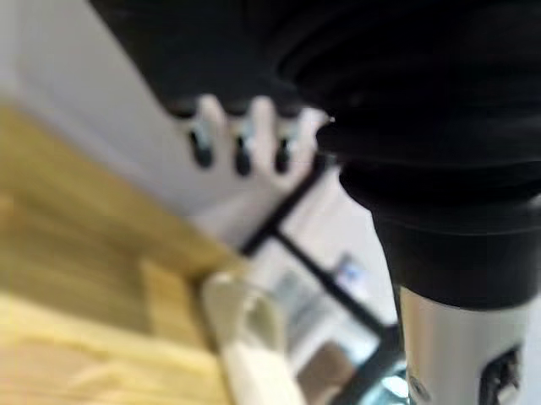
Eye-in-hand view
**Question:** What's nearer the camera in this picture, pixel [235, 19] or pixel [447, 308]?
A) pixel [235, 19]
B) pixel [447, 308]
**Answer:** A

